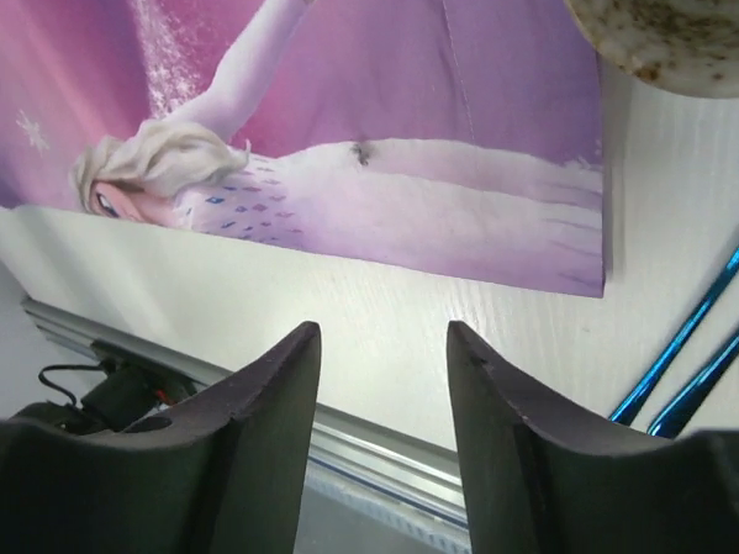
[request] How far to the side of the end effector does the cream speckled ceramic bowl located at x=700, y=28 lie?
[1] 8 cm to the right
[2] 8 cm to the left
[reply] 1
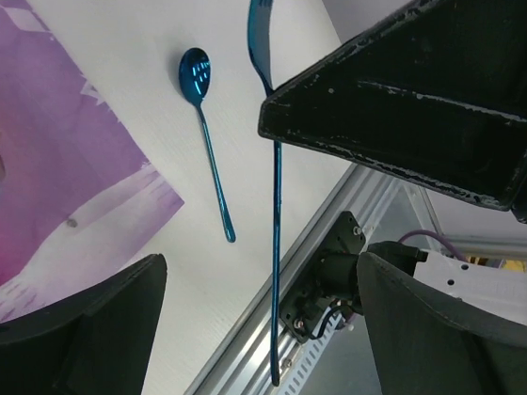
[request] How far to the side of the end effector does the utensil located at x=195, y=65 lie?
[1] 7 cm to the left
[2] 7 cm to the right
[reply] 1
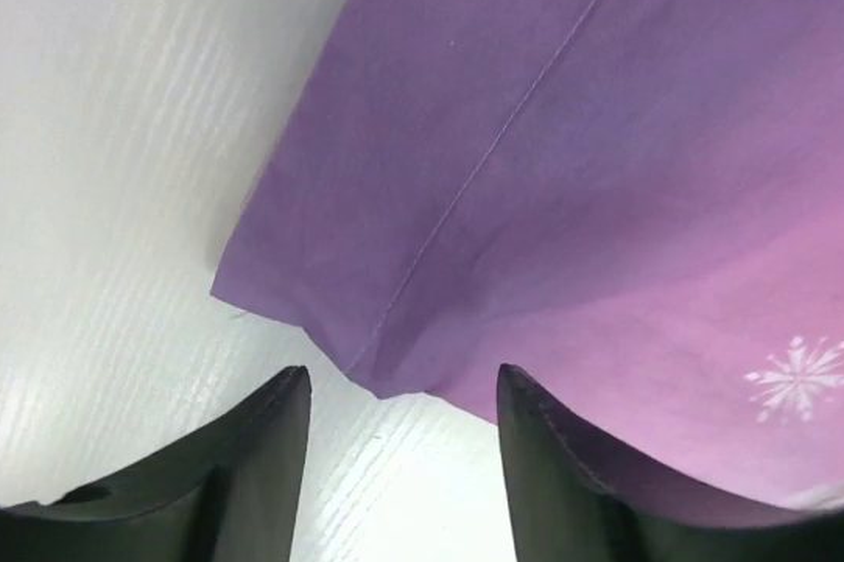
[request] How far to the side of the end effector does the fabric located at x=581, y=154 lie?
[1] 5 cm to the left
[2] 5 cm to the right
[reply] 2
